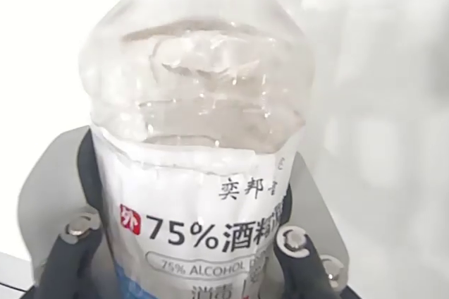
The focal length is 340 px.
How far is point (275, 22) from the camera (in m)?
0.085
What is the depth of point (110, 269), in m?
0.099
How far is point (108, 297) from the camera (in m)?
0.100
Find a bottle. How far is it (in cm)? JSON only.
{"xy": [196, 74], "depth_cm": 7.8}
